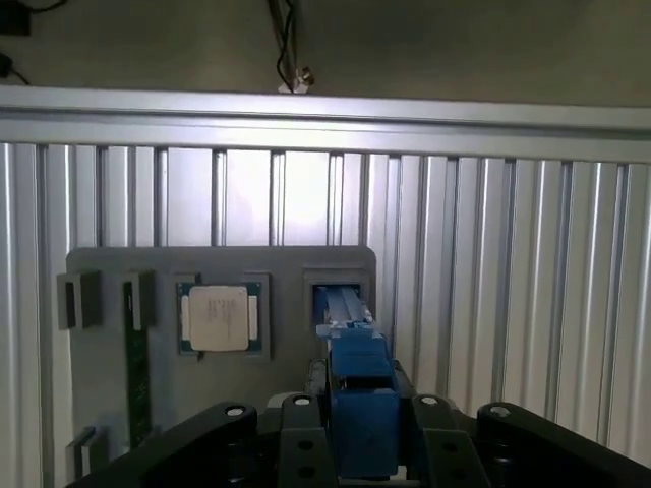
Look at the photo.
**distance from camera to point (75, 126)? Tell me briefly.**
Looks like 26.5 cm.

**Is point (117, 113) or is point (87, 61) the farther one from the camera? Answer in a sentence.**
Point (87, 61) is deeper.

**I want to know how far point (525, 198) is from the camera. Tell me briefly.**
27.7 cm, roughly.

